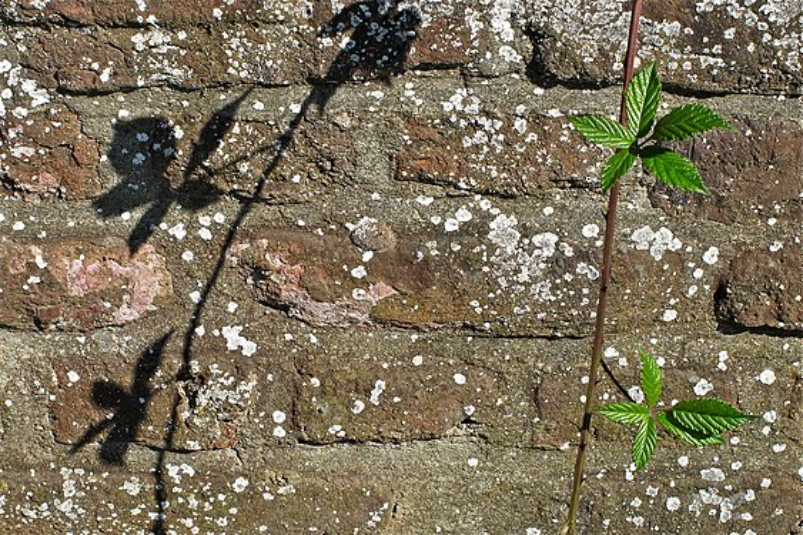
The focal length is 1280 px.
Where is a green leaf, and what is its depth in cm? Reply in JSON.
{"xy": [709, 415], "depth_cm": 123.6}
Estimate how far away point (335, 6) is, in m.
1.326
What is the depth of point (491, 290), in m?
1.391
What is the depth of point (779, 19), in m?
1.338
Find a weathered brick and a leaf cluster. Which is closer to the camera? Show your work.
Weathered brick: pixel (494, 151), depth ~ 136.1 cm
Leaf cluster: pixel (646, 141), depth ~ 119.1 cm
Comparison: 119.1 < 136.1
Answer: leaf cluster
